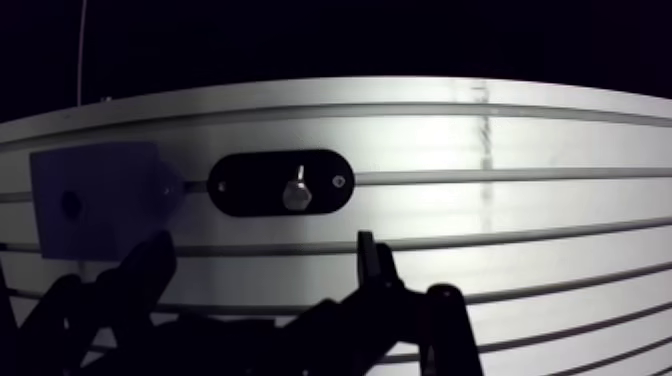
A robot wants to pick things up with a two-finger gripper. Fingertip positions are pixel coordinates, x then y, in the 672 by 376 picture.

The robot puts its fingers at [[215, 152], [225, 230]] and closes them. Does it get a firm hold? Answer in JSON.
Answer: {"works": false, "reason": "off_balance"}

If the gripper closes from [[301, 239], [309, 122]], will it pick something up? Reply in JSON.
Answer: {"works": true}

